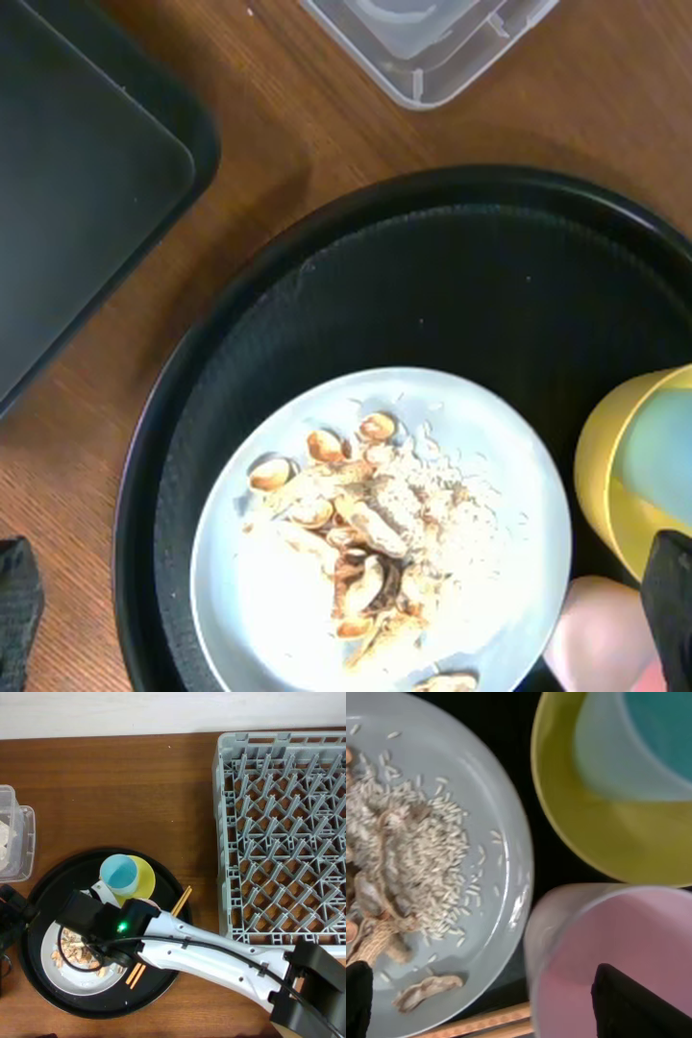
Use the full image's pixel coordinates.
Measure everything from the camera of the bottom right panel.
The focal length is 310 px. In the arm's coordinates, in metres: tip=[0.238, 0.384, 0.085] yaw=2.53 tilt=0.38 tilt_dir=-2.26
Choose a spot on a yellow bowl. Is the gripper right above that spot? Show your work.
Yellow bowl: at (628, 836)
Spot straight below the gripper: (476, 916)
Gap right in the image ~ 0.087 m
Gap up in the image ~ 0.046 m
Image right, in the arm's axes = (cos(yaw), sin(yaw)) = (cos(2.53), sin(2.53)) = (-0.819, 0.574)
Image up, in the arm's axes = (-sin(yaw), cos(yaw)) = (-0.574, -0.819)
Move = gap right * image right + gap up * image up = 0.087 * (-0.819, 0.574) + 0.046 * (-0.574, -0.819) = (-0.098, 0.012) m
Goal = tip + move = (0.238, 0.384) + (-0.098, 0.012) = (0.140, 0.396) m
Distance to move = sqrt((-0.098)**2 + 0.012**2) = 0.099 m
Lined up (within 0.02 m)? 0.099 >= 0.02, so no
